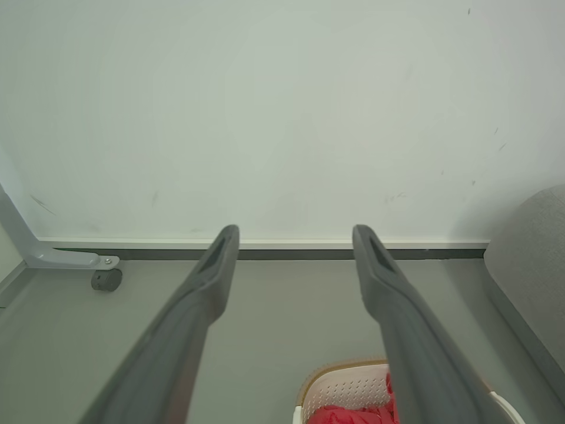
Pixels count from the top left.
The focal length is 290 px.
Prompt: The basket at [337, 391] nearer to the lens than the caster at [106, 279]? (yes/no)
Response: yes

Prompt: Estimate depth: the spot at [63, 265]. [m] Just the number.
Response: 0.675

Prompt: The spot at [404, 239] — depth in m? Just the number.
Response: 0.781

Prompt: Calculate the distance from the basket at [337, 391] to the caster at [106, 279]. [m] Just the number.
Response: 0.572

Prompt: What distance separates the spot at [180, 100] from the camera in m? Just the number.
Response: 0.566

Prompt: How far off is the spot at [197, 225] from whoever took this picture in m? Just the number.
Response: 0.745

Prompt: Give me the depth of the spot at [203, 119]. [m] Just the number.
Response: 0.589

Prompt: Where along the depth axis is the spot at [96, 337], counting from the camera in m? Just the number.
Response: 0.607

